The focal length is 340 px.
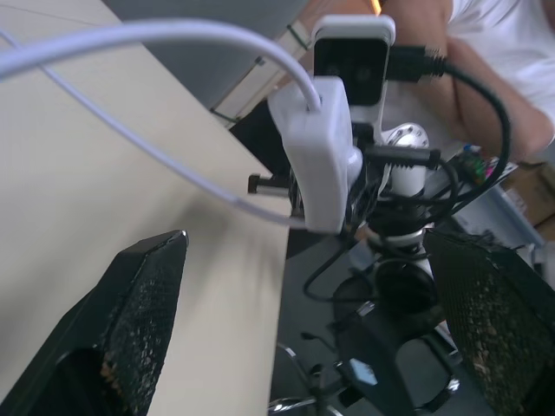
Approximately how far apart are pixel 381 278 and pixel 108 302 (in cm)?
34.0

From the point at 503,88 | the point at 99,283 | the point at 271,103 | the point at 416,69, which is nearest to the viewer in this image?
the point at 99,283

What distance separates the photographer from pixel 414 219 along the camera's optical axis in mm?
320

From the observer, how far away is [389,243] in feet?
1.138

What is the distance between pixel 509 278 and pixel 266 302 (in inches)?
11.71

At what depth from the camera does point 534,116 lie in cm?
62.6

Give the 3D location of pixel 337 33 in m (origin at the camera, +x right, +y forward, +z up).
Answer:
(0.032, 0.182, 0.094)

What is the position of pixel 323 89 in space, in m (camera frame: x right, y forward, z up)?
(0.012, 0.086, 0.030)

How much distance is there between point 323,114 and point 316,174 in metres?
0.016

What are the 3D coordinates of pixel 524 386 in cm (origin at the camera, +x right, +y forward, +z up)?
(4.6, 6.3, -3.3)

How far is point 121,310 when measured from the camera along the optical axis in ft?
0.197

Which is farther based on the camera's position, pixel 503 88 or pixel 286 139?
pixel 503 88

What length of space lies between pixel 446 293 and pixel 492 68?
0.781 meters

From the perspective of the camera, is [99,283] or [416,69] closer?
[99,283]

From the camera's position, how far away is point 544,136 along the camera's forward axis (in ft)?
2.067

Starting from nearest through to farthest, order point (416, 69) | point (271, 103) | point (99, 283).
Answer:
1. point (99, 283)
2. point (271, 103)
3. point (416, 69)

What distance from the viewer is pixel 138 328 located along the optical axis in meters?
0.066

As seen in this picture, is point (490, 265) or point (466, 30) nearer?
point (490, 265)

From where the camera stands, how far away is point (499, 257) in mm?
72

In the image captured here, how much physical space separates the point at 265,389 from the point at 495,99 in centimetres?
25.4

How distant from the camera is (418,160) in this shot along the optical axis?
18.9cm

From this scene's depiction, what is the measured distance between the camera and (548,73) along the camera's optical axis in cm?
67.5

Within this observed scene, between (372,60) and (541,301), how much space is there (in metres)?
0.157
